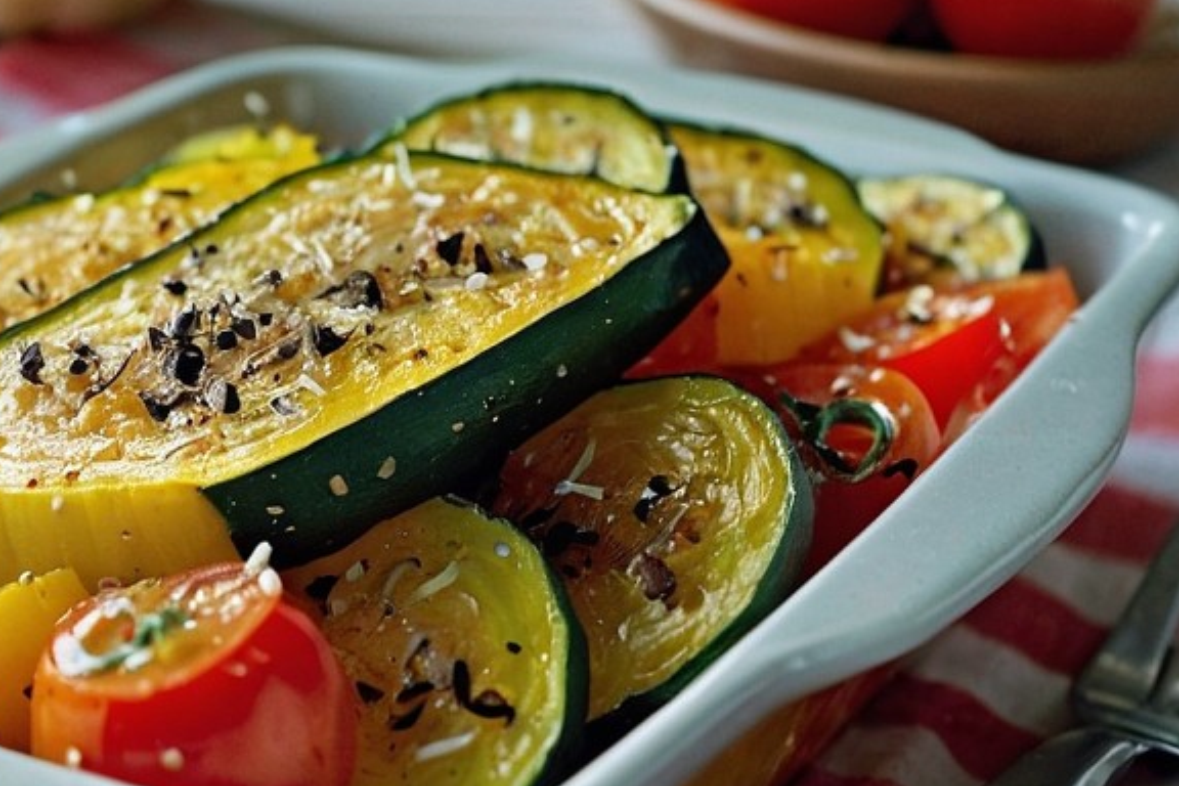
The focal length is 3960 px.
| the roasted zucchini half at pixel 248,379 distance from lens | 21.2 inches |
